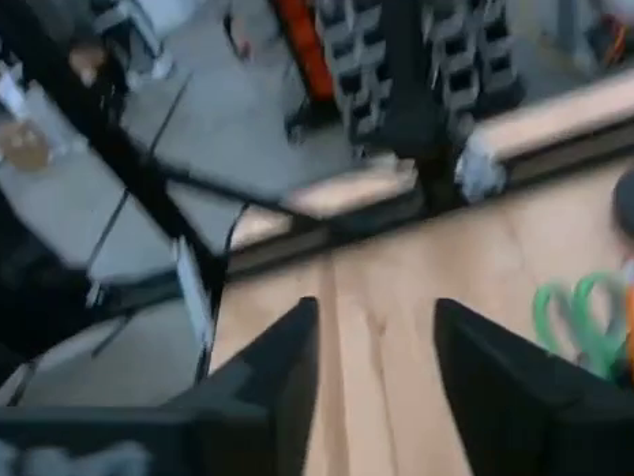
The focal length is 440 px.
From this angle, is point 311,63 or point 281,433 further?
point 311,63

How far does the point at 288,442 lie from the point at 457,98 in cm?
221.2

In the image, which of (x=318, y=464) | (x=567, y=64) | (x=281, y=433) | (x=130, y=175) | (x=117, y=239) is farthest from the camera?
(x=117, y=239)

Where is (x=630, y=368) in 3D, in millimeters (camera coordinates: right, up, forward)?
(215, -90, 290)

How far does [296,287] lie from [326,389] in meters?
0.174

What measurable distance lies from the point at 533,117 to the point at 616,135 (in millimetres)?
136

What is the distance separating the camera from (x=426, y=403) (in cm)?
43.6

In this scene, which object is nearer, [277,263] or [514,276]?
[514,276]

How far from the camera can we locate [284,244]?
0.679 meters

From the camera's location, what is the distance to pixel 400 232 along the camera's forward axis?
62.4cm

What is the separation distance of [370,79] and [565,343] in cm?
191.4

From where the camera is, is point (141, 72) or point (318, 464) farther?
point (141, 72)

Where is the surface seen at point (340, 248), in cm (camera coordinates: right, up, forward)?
(3.5, -1.6, 64.8)

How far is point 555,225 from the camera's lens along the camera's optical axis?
524mm

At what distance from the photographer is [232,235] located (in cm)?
76.1

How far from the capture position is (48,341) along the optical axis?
0.735 m

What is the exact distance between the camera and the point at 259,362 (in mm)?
71

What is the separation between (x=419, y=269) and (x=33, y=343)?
0.632 meters

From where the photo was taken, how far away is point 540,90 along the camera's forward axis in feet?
6.839

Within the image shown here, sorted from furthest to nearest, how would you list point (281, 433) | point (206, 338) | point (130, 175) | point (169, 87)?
point (169, 87) > point (206, 338) > point (130, 175) > point (281, 433)

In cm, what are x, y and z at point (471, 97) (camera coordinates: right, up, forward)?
(73.1, 66.5, 205.5)

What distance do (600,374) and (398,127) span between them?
348mm

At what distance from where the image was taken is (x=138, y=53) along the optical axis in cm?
490.1
